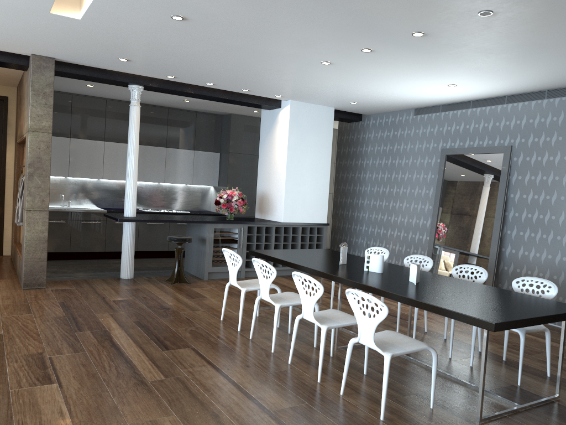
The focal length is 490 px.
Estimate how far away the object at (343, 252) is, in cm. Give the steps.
Edges: (343, 242), (343, 264)
Real size ≈ 24.0 cm
Size in the image = 264 - 242 = 22 px
Depth = focal length * real size / size in the image = 490 * 24.0 / 22 = 534.5 cm
